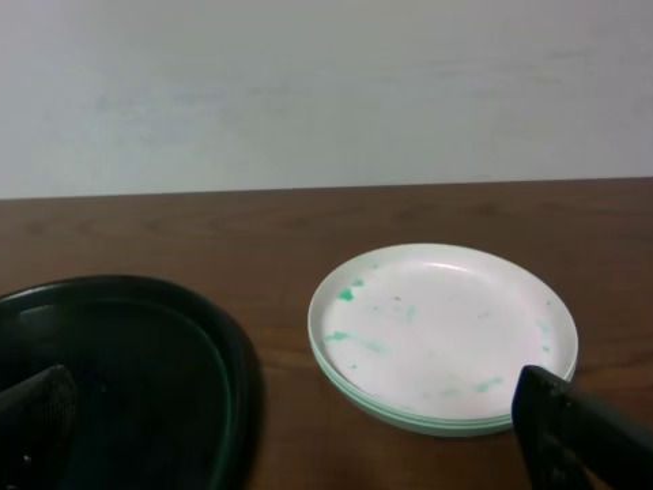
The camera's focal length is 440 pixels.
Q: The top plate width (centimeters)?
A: 17.8
